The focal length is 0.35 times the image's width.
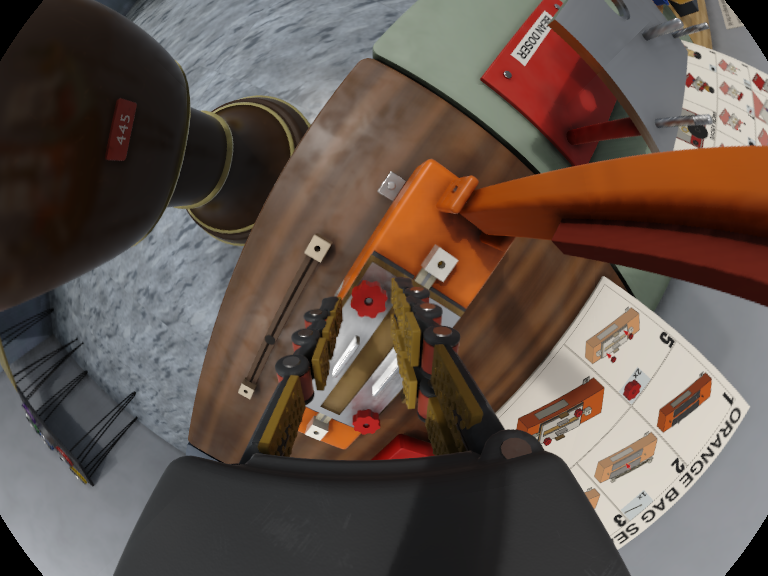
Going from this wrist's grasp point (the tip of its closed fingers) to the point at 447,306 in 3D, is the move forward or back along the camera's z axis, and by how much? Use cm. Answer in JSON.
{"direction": "forward", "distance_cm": 4.9}

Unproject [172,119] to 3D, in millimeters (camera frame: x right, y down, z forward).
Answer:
(-259, -206, 210)

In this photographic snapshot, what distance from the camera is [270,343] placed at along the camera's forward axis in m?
0.285

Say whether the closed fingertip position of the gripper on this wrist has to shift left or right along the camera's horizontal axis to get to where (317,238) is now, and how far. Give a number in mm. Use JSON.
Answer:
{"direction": "left", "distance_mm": 51}

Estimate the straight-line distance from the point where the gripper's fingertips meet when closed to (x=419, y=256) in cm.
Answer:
7.2

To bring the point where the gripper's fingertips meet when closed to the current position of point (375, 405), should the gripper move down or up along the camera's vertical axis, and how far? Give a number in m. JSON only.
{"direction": "down", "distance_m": 0.093}

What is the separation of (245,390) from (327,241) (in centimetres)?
22.3

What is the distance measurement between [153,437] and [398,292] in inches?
95.62

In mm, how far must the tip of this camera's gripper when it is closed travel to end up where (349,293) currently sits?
47

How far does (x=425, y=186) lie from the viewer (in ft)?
0.628

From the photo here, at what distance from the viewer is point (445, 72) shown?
205mm

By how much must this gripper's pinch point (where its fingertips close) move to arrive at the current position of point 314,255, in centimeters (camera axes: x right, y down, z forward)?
(-5.4, -5.1, 7.9)

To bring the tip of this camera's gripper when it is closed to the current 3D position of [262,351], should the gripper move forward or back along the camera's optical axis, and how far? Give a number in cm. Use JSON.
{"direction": "forward", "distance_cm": 12.0}

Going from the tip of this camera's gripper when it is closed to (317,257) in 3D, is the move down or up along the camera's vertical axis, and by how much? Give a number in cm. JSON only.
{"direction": "up", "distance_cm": 4.9}

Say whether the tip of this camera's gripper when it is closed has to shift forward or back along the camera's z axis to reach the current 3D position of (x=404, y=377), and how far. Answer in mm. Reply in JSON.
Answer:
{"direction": "back", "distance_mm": 40}

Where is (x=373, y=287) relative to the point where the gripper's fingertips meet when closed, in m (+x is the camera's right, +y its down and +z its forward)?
(0.004, -0.021, 0.021)

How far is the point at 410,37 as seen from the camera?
0.623ft

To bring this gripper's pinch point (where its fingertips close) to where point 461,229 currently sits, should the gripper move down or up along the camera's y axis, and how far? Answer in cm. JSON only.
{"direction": "up", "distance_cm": 6.7}

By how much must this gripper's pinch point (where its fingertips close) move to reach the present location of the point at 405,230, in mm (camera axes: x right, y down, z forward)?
(27, -64, 34)
